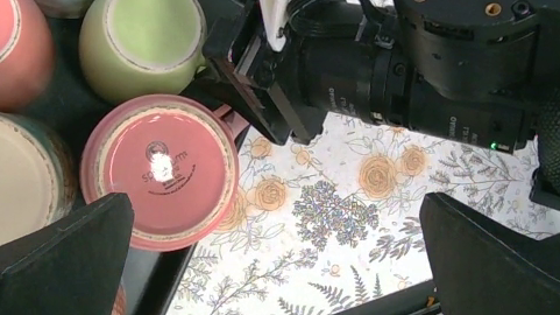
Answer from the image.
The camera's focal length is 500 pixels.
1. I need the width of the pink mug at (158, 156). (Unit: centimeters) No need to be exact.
8 cm
